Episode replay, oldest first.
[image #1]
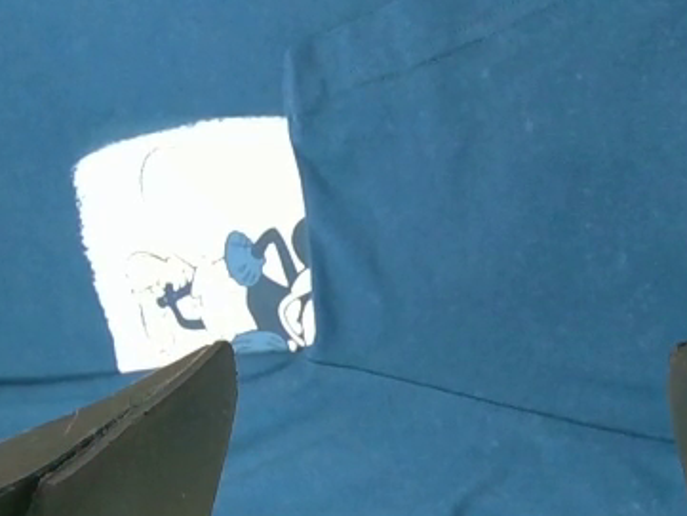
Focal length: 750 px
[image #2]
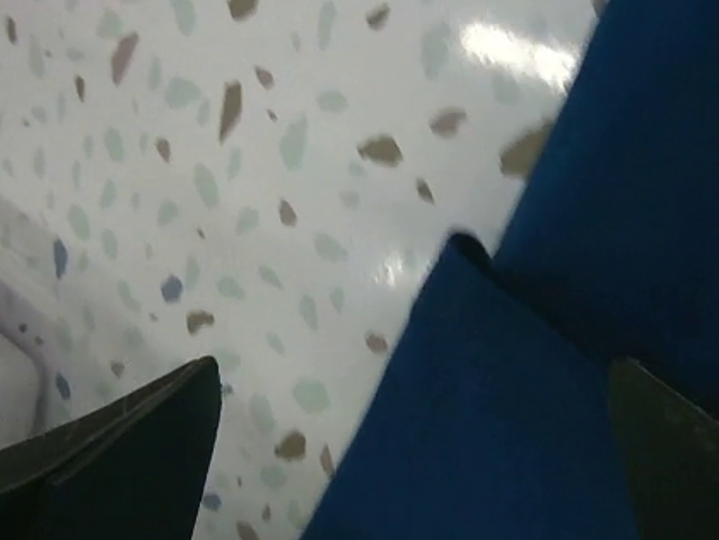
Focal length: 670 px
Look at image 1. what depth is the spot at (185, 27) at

0.323 meters

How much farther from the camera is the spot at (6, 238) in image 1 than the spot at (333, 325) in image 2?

0.119 meters

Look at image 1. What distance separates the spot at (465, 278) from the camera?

0.295 meters

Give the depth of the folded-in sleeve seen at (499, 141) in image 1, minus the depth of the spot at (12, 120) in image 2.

-0.111 meters

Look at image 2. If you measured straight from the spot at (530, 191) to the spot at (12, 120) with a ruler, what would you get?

0.308 meters

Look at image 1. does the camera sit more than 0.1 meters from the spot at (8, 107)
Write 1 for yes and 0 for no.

1

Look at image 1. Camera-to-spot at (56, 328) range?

0.393 meters

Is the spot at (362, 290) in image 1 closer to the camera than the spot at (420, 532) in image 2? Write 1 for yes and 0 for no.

0

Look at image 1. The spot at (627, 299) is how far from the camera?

0.267 meters

